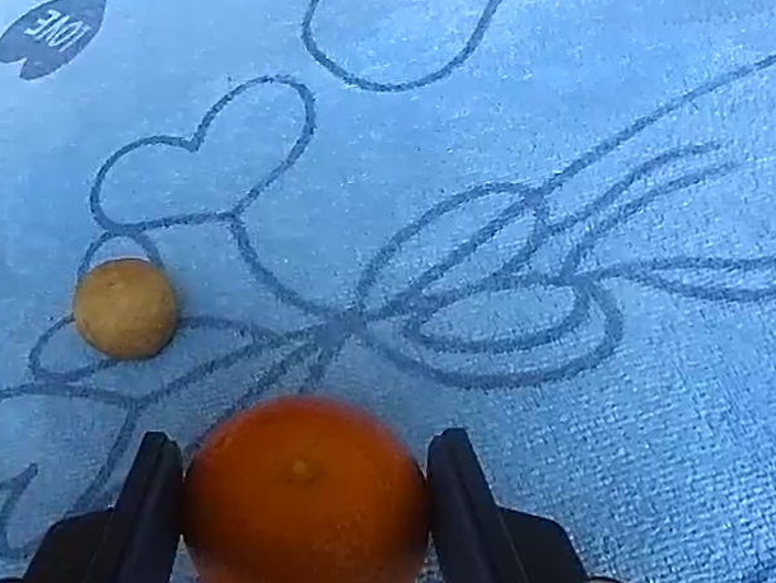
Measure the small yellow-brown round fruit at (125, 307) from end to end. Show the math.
Real size ≈ 2.5 cm
Endpoints: (125, 259), (125, 359)
Apparent size = 359 - 259 = 100 px
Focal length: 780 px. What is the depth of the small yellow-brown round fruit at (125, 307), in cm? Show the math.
Depth = focal length · real size / apparent size = 780 · 2.5 / 100 = 19.5 cm
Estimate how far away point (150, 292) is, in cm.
18.6
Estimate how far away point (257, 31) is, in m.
0.29
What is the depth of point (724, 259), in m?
0.16
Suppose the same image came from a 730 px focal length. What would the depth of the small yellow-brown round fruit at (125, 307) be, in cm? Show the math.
Depth = focal length · real size / apparent size = 730 · 2.5 / 100 = 18.2 cm
